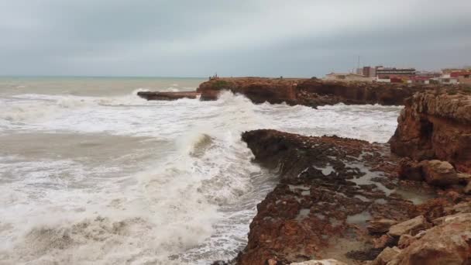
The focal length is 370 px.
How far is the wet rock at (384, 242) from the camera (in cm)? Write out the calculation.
Edge pixels: (373, 244), (398, 237)
Actual span: about 35.0 cm
Span in the image = sqrt((398 - 373)^2 + (244 - 237)^2) = 26 px
Depth = focal length * actual span / span in the image = 370 * 35.0 / 26 = 498.1 cm
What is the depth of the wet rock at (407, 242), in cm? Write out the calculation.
Edge pixels: (399, 248), (414, 236)
Actual span: about 21.7 cm
Span in the image = sqrt((414 - 399)^2 + (248 - 236)^2) = 19 px
Depth = focal length * actual span / span in the image = 370 * 21.7 / 19 = 422.6 cm
